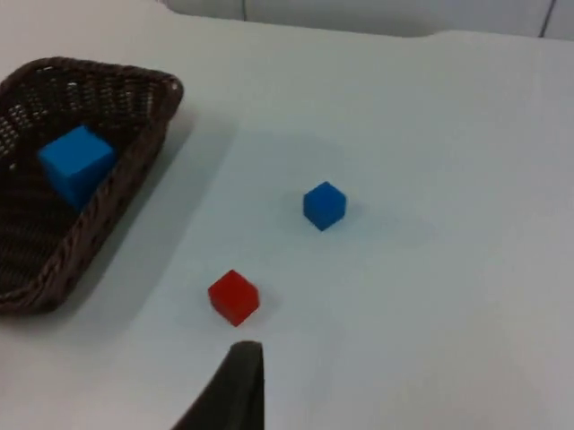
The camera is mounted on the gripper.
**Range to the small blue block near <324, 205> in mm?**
494

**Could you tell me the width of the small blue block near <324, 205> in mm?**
42

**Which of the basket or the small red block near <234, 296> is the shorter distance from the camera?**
small red block

